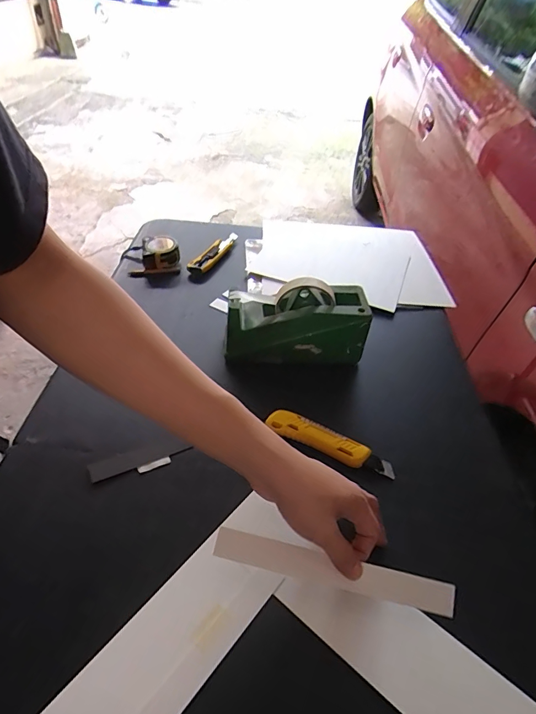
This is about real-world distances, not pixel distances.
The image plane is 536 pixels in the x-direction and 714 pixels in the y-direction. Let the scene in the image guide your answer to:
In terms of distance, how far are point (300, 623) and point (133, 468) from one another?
0.24 m

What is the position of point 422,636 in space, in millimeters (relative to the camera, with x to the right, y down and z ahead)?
(138, 250, 370)

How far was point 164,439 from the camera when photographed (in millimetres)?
502

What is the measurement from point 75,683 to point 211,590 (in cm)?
12.2

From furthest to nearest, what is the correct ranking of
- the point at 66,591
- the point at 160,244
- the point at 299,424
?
the point at 160,244 → the point at 299,424 → the point at 66,591

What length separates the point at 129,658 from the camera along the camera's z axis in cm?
34.2

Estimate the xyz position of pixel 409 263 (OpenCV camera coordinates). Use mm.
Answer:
(298, -196, 869)

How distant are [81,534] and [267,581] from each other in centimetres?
19.8

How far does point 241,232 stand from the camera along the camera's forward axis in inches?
35.17

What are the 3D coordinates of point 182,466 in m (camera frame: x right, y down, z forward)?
(-0.099, 0.127, 0.477)

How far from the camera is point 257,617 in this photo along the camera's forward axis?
0.37 m

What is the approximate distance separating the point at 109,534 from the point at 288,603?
0.636 ft

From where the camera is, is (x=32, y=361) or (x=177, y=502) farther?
(x=32, y=361)

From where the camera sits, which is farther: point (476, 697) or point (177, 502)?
point (177, 502)

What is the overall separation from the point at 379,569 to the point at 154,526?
0.23 meters

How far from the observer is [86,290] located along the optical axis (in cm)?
32.2

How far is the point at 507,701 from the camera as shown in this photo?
343 millimetres

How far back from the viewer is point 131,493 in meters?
0.46

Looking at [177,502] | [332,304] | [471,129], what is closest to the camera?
[177,502]

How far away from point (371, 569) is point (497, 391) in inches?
34.83

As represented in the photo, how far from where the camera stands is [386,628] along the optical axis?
1.222ft

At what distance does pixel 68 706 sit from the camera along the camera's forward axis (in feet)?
1.04

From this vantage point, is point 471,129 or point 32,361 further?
point 471,129
